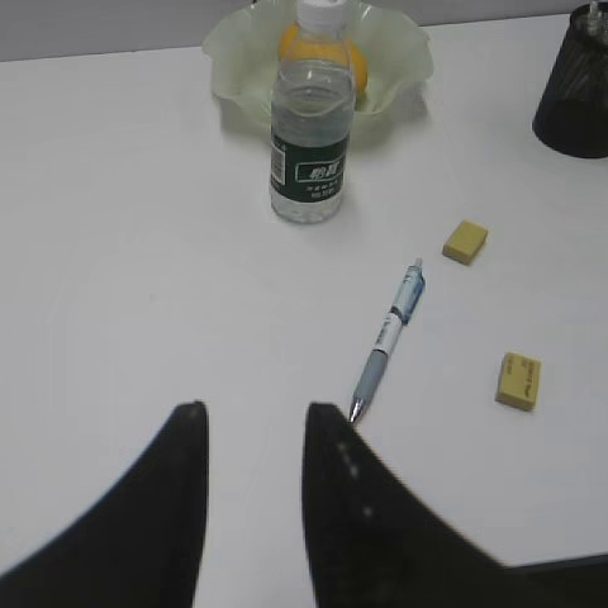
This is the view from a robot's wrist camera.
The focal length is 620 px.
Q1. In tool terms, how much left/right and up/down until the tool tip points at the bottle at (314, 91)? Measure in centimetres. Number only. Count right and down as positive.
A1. (4.6, -4.1)

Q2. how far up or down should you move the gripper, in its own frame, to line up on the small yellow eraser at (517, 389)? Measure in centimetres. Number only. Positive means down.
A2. 12.8

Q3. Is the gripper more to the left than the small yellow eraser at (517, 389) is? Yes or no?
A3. yes

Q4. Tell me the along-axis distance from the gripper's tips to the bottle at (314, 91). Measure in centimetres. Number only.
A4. 33.9

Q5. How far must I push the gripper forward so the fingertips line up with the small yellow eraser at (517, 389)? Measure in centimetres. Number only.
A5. 23.6

